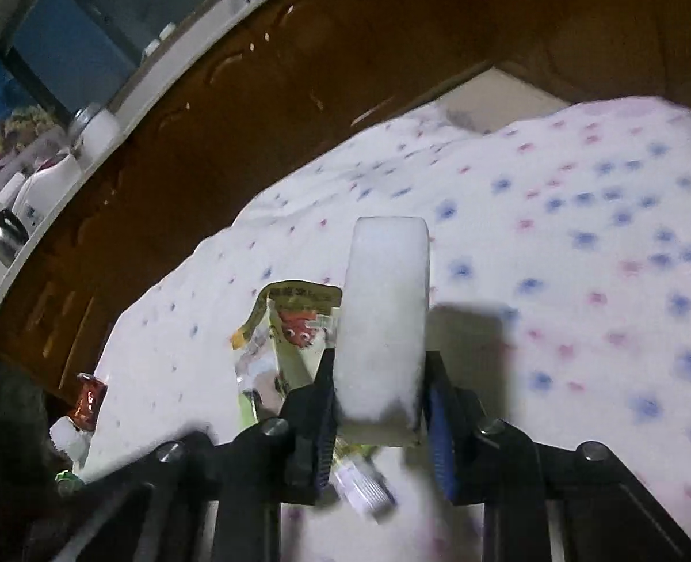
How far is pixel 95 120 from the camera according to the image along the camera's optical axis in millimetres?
1269

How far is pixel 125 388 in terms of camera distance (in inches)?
15.96

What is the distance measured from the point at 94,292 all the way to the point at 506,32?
1524 millimetres

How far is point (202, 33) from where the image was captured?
141.1 centimetres

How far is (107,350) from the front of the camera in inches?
22.05

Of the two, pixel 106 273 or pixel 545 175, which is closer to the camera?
pixel 545 175

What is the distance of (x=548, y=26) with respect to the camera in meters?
0.624

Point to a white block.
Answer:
(385,323)

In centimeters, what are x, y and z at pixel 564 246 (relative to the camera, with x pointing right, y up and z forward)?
(10.6, 1.6, 14.8)

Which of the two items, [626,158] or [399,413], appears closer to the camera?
[399,413]

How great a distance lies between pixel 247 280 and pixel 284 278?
5.7 centimetres

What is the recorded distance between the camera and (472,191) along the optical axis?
206 mm

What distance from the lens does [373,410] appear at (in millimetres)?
97

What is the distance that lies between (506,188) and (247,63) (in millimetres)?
1310

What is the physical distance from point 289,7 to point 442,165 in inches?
48.27

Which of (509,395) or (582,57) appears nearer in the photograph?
(509,395)

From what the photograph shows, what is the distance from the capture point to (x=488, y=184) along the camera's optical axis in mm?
202

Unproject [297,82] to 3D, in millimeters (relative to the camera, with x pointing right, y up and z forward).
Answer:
(-200, 761, 1211)
